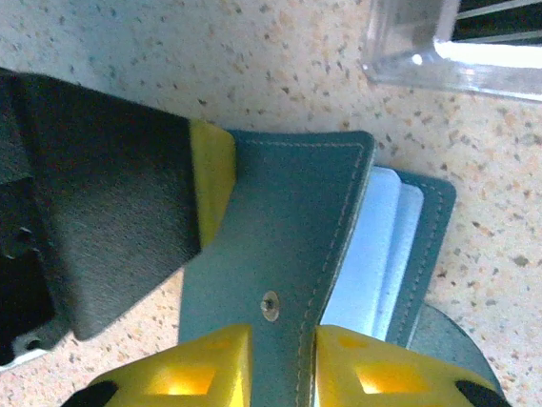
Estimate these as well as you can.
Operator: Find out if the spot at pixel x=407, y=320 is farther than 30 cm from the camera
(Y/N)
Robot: N.
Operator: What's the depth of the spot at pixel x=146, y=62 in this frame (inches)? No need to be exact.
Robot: 5
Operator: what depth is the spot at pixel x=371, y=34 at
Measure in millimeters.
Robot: 112
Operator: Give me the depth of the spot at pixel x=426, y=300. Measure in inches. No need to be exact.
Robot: 5
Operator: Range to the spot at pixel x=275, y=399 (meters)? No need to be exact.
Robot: 0.10
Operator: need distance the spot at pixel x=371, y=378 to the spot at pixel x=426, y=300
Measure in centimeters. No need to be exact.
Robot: 6
